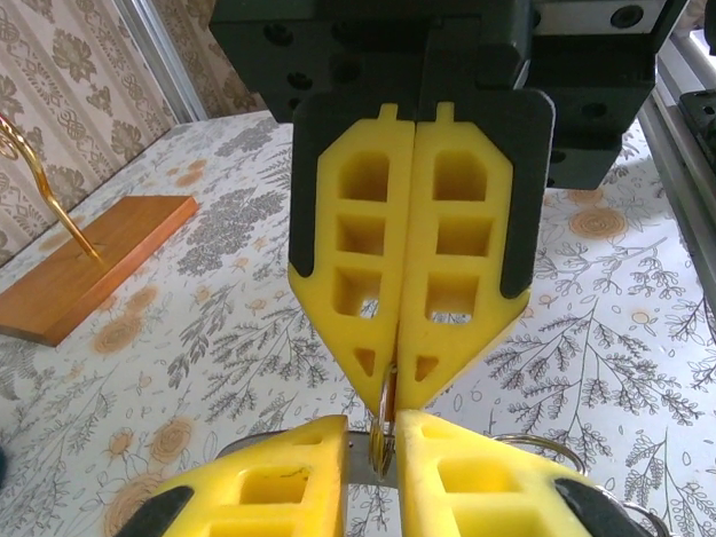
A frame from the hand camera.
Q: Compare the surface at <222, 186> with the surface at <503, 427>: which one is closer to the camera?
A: surface at <503, 427>
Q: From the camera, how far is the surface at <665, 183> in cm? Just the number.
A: 34.9
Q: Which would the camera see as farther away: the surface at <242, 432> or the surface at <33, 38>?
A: surface at <33, 38>
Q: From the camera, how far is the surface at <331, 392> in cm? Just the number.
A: 28.0
